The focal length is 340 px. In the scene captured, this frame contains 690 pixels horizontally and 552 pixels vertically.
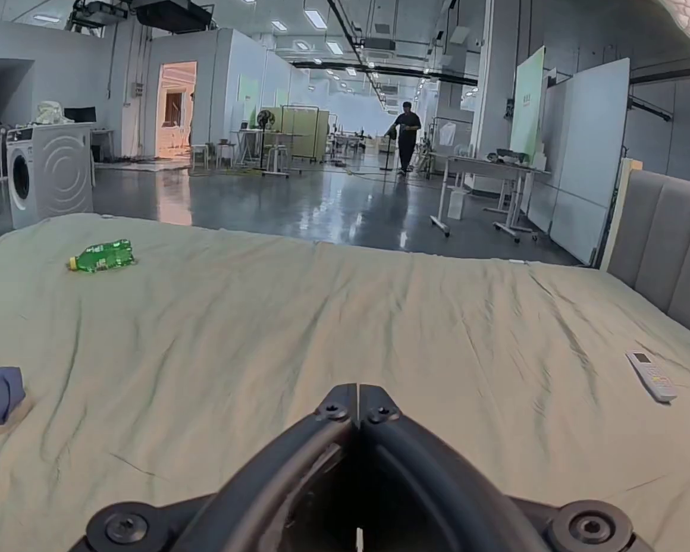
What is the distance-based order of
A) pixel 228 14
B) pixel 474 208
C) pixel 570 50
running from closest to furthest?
pixel 474 208 → pixel 570 50 → pixel 228 14

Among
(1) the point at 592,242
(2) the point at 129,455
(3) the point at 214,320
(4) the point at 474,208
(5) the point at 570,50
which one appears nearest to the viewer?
(2) the point at 129,455

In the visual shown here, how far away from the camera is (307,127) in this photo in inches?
256.50

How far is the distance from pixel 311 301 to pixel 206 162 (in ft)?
19.938

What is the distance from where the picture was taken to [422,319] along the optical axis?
60.2 centimetres

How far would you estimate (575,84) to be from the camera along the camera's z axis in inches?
97.16

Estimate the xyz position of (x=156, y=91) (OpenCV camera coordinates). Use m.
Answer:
(-4.216, -3.908, 5.922)

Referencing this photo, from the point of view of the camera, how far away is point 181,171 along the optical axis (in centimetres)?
532.6

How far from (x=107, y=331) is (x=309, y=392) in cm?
33.8

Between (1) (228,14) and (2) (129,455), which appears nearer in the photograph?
(2) (129,455)

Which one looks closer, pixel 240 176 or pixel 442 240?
pixel 442 240

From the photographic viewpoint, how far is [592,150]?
224.9 centimetres

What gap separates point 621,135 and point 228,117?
6626 millimetres

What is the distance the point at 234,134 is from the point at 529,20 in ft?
20.065

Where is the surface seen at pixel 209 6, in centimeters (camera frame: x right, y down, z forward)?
(-307.7, -575.1, 537.1)

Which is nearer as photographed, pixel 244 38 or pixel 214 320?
pixel 214 320

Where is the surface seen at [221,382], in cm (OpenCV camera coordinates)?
(-15.7, 13.7, 40.3)

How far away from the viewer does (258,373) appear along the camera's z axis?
42.9cm

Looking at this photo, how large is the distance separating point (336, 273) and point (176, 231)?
1.781ft

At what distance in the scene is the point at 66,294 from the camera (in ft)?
1.710

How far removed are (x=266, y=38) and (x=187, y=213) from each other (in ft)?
19.289

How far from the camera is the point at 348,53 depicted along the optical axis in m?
6.551

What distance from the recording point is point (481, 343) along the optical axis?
0.532 m
